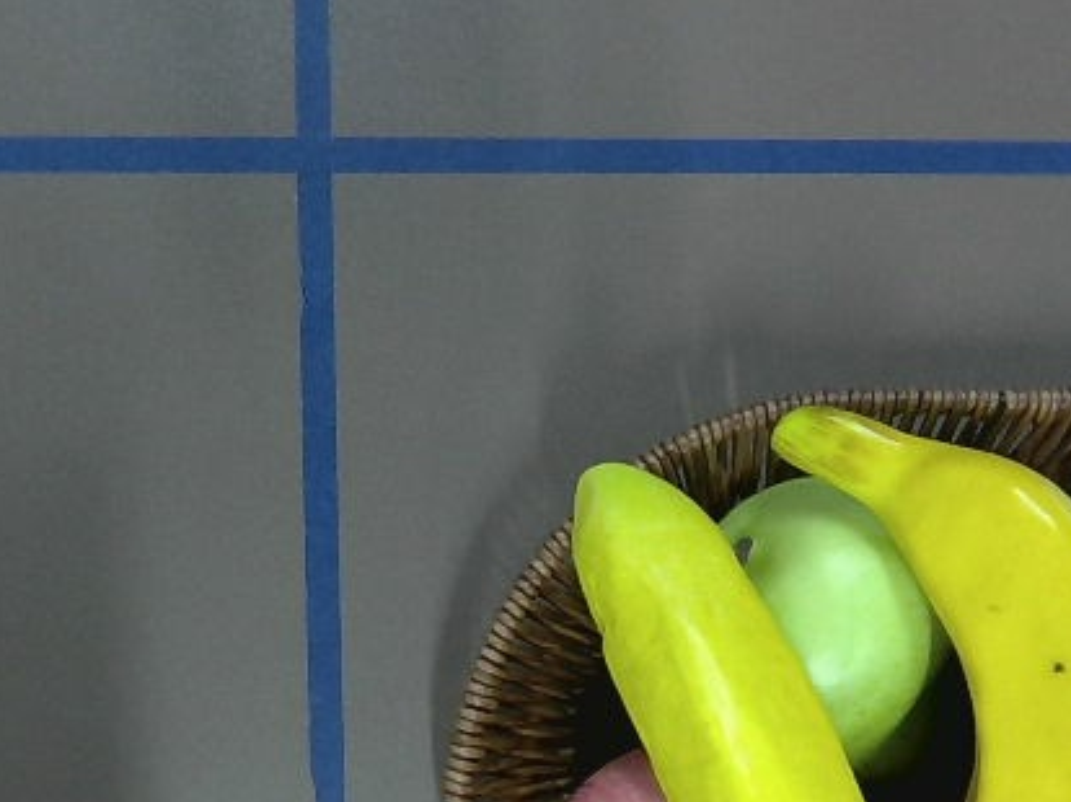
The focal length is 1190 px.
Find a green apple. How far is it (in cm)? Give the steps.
Position in the image: (844, 596)
Edge pixels: (780, 482), (920, 739)
Apparent size = sqrt((920 - 780)^2 + (739 - 482)^2) = 293 px
Physical size: about 7.3 cm
Distance from the camera = focal length * physical size / apparent size = 1190 * 7.3 / 293 = 29.6 cm
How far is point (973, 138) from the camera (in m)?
0.36
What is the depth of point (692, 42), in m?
0.36
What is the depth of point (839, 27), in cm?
35.9
